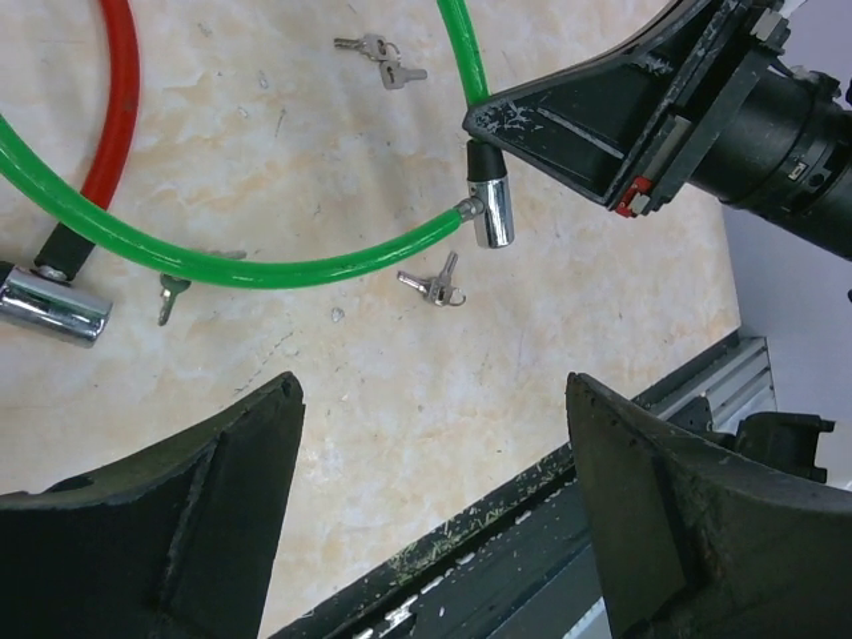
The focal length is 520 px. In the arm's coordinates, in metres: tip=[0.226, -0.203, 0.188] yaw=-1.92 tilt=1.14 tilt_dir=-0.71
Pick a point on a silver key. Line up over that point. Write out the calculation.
Silver key: at (374, 45)
Going straight down, the gripper lands at: (247, 390)
Gap right in the picture ~ 0.069 m
Gap up in the picture ~ 0.233 m
Picture right, in the arm's axes = (cos(yaw), sin(yaw)) = (cos(-1.92), sin(-1.92)) = (-0.342, -0.940)
Picture up, in the arm's axes = (-sin(yaw), cos(yaw)) = (0.940, -0.342)
Move = gap right * picture right + gap up * picture up = 0.069 * (-0.342, -0.940) + 0.233 * (0.940, -0.342) = (0.195, -0.145) m
Target = tip + move = (0.226, -0.203) + (0.195, -0.145) = (0.421, -0.348) m
Distance to move = sqrt(0.195**2 + (-0.145)**2) = 0.243 m
Already lined up (within 0.02 m)? 0.243 >= 0.02, so no
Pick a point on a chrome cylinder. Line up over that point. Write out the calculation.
Chrome cylinder: at (55, 309)
Going straight down, the gripper lands at: (247, 390)
Gap right in the picture ~ -0.092 m
Gap up in the picture ~ 0.034 m
Picture right, in the arm's axes = (cos(yaw), sin(yaw)) = (cos(-1.92), sin(-1.92)) = (-0.342, -0.940)
Picture up, in the arm's axes = (-sin(yaw), cos(yaw)) = (0.940, -0.342)
Move = gap right * picture right + gap up * picture up = -0.092 * (-0.342, -0.940) + 0.034 * (0.940, -0.342) = (0.063, 0.075) m
Target = tip + move = (0.226, -0.203) + (0.063, 0.075) = (0.289, -0.128) m
Distance to move = sqrt(0.063**2 + 0.075**2) = 0.098 m
Already lined up (within 0.02 m)? 0.098 >= 0.02, so no
